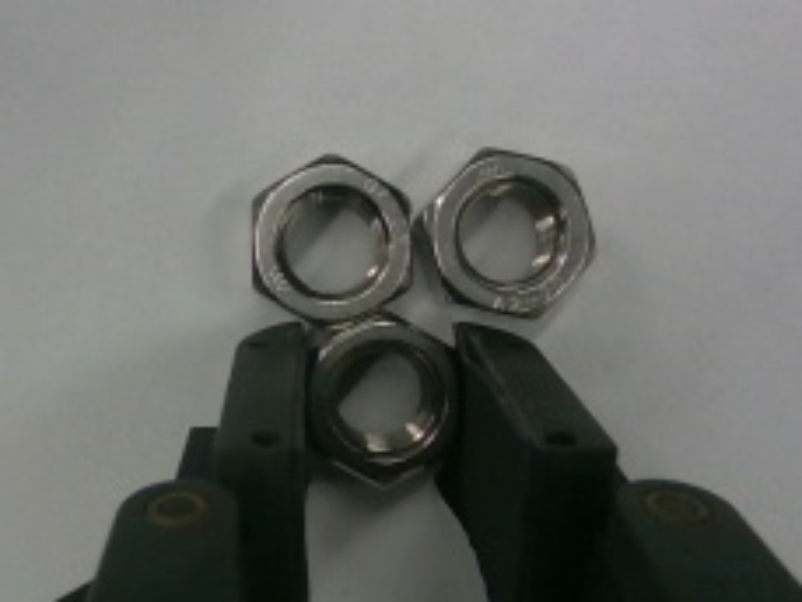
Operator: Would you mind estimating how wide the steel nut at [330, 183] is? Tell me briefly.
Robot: It measures about 0.8 in.
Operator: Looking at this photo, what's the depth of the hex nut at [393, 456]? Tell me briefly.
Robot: It's 3.6 in away.
